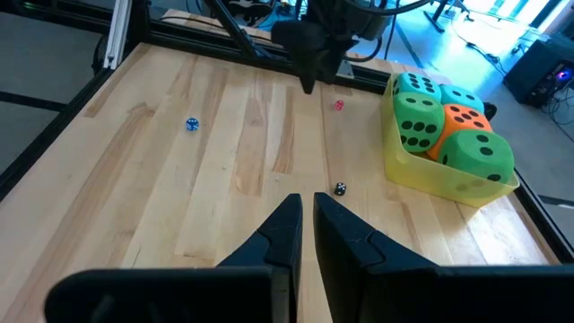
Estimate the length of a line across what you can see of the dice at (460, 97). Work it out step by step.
Actual size ≈ 8.1 cm
Edges: (441, 93), (482, 102)
Size in pixels = sqrt((482 - 441)^2 + (102 - 93)^2) = 42 px
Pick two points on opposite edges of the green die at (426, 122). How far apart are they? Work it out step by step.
Actual size ≈ 7.1 cm
Edges: (397, 122), (443, 122)
Size in pixels = 443 - 397 = 46 px
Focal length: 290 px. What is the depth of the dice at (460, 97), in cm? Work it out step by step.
Distance from the camera = focal length * actual size / size in pixels = 290 * 8.1 / 42 = 55.9 cm
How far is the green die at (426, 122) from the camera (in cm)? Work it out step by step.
Distance from the camera = focal length * actual size / size in pixels = 290 * 7.1 / 46 = 44.8 cm
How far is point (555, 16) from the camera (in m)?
3.69
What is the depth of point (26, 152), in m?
0.35
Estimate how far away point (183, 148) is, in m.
0.41
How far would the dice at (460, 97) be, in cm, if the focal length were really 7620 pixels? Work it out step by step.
Distance from the camera = focal length * actual size / size in pixels = 7620 * 8.1 / 42 = 1469.6 cm
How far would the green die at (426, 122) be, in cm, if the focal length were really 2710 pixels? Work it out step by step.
Distance from the camera = focal length * actual size / size in pixels = 2710 * 7.1 / 46 = 418.3 cm
